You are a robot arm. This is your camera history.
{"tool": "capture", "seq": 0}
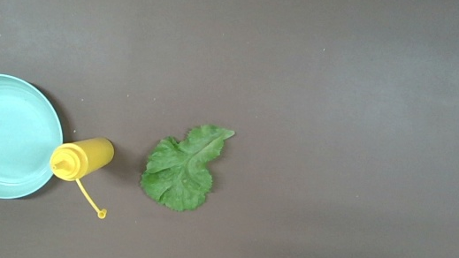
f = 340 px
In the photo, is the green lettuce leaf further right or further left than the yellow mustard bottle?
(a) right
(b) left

a

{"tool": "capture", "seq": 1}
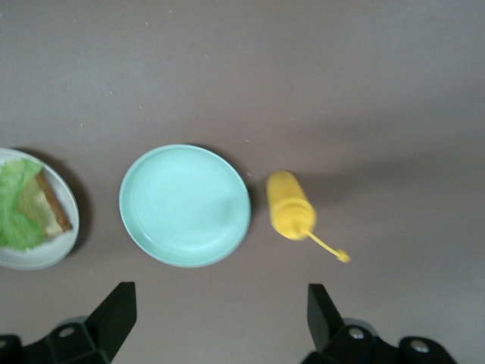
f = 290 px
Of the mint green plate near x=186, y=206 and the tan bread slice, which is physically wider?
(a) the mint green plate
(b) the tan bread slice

a

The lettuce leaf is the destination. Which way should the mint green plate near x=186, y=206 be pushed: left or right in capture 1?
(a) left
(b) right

a

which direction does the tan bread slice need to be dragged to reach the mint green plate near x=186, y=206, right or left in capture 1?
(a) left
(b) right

b

